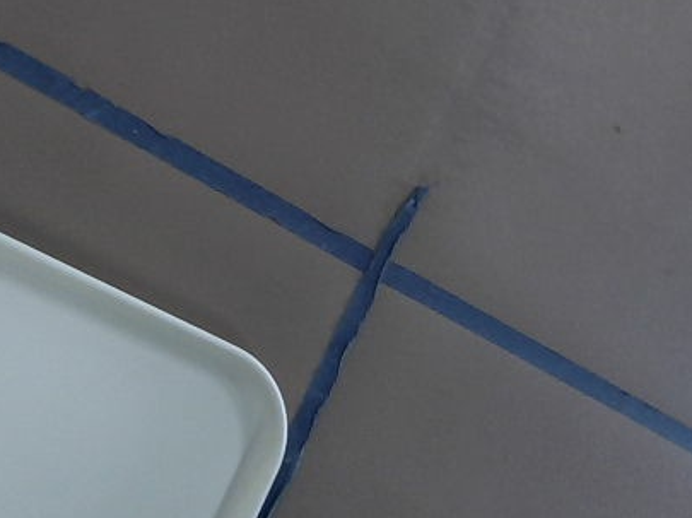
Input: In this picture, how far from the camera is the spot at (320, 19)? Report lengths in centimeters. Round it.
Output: 31 cm
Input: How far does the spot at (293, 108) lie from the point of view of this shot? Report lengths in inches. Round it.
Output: 12 in
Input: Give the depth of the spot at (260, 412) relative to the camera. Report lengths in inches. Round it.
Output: 12 in
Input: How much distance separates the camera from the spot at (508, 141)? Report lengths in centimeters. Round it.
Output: 35 cm
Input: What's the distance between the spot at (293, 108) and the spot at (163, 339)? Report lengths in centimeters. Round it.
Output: 10 cm
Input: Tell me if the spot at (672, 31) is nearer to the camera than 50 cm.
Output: yes
